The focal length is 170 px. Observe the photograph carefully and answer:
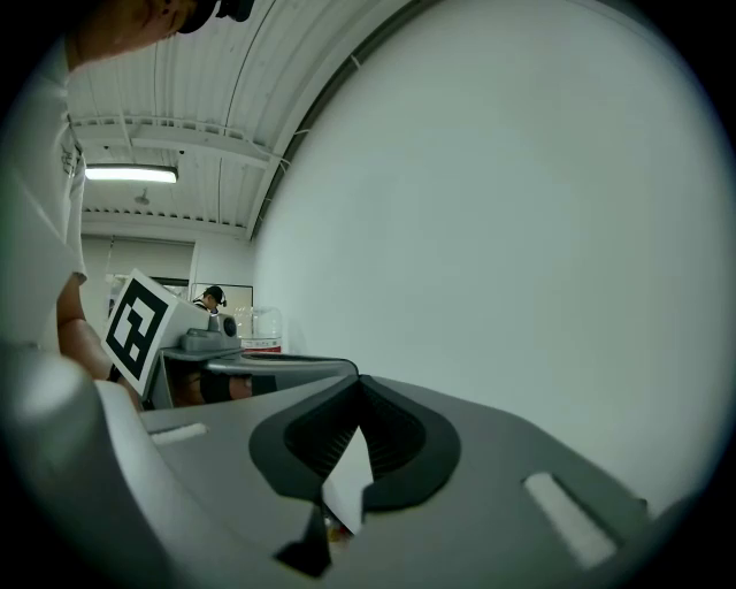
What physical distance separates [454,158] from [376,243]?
28.9 centimetres

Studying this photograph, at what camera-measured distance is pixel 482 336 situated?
266mm

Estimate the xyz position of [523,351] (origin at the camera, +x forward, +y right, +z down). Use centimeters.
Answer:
(21.2, 24.6, 9.4)

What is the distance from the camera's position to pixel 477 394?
25.8 centimetres

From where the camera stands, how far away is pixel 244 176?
1.817 m

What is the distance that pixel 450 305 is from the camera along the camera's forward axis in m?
0.315

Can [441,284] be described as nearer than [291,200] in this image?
Yes

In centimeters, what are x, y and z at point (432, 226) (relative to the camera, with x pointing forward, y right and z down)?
(34.8, 14.0, -14.2)

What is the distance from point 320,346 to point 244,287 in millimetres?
3022

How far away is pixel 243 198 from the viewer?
2.252m

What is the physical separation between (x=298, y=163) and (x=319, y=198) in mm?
843

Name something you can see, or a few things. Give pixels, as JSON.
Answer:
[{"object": "person", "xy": [213, 297]}]

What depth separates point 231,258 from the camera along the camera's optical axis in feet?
9.615

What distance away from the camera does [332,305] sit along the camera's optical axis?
2.116 ft

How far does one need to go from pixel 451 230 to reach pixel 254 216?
318.3 centimetres

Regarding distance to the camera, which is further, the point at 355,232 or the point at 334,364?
the point at 355,232

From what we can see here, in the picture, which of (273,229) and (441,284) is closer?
(441,284)

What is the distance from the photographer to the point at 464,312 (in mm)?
294
